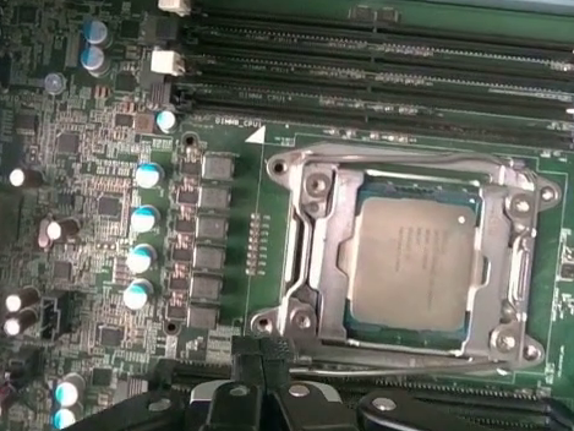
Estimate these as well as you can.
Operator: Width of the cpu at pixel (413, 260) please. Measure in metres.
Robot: Something like 0.046 m.
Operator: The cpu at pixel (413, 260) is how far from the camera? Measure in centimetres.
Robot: The depth is 16.4 cm.
